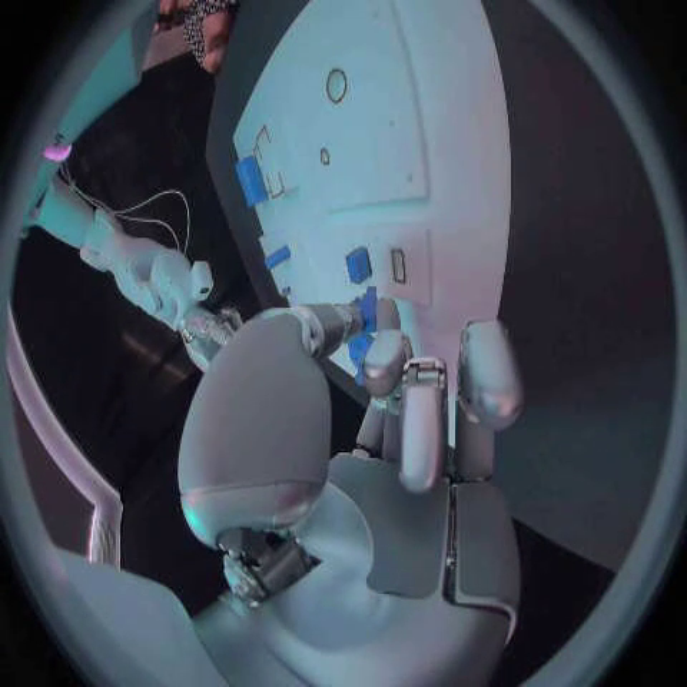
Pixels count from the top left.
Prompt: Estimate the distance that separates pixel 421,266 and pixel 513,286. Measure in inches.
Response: roughly 2.6 inches

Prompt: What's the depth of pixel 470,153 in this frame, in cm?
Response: 7.6 centimetres, roughly.

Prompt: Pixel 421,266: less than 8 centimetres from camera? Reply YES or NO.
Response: NO

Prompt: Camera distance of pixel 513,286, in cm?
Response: It's about 9.4 centimetres away.

